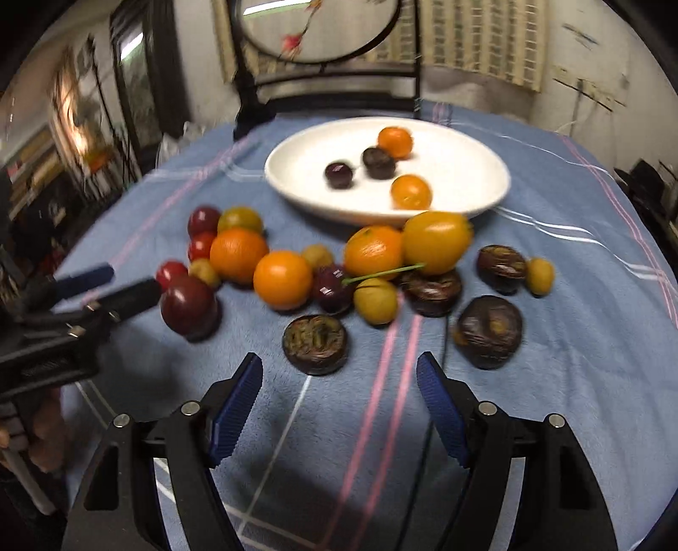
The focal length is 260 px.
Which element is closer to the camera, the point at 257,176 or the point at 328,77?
the point at 257,176

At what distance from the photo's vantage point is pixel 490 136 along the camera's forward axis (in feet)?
1.168

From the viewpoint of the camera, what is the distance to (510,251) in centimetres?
15.6

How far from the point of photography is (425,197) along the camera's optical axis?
0.606ft

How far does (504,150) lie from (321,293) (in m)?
0.397

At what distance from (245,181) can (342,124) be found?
0.155 metres

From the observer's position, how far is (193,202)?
0.258 m

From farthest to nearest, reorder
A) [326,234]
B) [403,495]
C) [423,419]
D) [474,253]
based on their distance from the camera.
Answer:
[326,234], [474,253], [423,419], [403,495]

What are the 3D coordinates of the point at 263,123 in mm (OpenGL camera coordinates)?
(-163, 350, -458)

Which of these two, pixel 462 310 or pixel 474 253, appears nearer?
pixel 462 310

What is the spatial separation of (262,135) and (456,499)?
50.8cm

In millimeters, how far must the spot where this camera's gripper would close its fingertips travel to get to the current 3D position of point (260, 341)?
56

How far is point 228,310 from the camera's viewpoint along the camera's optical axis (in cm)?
17.0

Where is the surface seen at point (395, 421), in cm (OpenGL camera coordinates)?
(2.8, -6.7, -11.7)

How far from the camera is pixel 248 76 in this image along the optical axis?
374 mm

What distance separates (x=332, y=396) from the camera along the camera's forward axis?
0.421 feet

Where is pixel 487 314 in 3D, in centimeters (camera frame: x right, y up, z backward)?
(8.1, -1.5, -12.8)

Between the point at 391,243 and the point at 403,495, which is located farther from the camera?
the point at 391,243

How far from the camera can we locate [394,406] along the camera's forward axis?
0.122 metres

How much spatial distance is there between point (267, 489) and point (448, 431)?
90 millimetres

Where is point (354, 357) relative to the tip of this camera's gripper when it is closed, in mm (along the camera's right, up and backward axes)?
(7, -2, -14)

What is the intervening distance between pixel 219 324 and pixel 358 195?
16.5cm

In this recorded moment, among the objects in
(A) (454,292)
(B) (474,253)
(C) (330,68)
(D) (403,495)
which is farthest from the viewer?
(C) (330,68)

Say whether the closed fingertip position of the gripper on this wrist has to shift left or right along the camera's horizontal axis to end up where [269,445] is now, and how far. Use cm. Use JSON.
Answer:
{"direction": "left", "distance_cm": 3.7}

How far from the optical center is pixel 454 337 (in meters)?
0.134

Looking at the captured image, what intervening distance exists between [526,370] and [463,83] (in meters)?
1.108

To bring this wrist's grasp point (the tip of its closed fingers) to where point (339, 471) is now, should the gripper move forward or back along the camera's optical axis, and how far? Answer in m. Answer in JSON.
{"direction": "back", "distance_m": 0.027}
